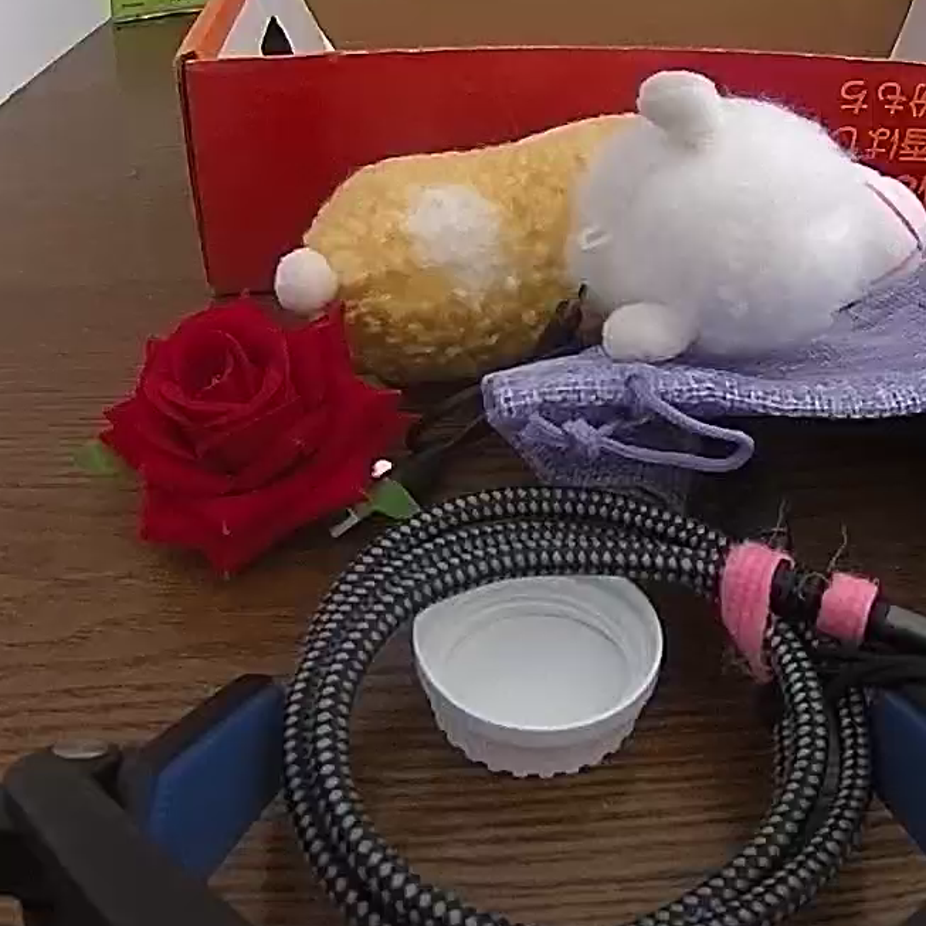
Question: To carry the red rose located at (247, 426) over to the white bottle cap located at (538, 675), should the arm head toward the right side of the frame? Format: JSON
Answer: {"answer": "yes"}

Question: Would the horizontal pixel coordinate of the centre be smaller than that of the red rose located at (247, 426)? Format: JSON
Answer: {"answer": "no"}

